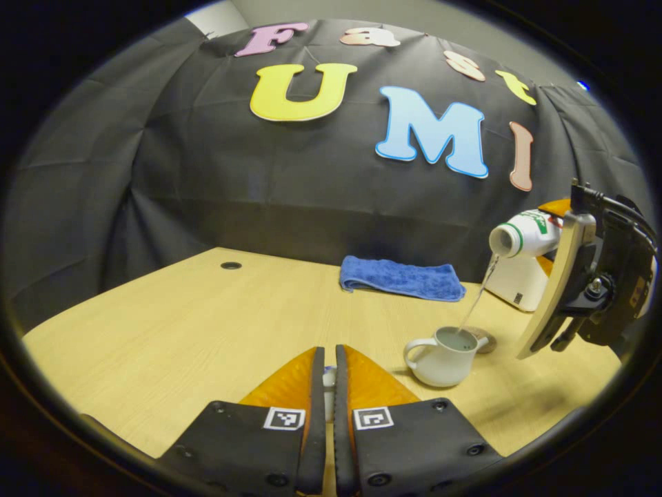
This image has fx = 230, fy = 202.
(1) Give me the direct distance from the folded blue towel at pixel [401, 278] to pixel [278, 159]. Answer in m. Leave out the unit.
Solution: 0.513
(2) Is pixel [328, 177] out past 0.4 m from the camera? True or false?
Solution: true
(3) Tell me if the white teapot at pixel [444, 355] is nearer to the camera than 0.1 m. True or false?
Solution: false
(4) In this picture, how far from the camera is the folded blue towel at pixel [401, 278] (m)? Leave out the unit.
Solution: 0.537
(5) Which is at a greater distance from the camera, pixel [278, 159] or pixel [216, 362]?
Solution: pixel [278, 159]
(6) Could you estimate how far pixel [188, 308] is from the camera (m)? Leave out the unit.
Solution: 0.309
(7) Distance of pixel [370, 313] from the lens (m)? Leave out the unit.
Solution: 0.401
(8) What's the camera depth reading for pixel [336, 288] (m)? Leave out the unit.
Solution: 0.504
